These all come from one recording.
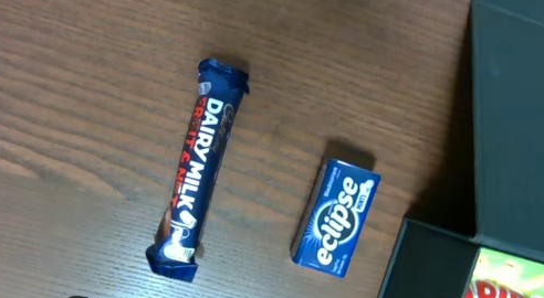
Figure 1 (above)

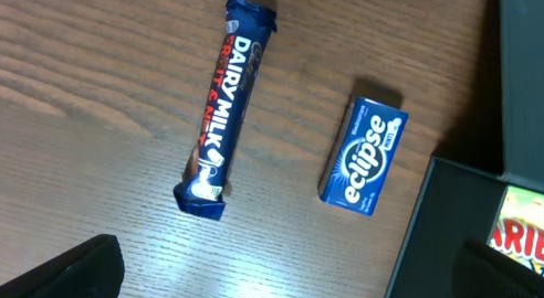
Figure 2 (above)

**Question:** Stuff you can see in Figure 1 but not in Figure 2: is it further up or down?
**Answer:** Up

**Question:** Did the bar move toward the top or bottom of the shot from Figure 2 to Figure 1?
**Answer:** Bottom

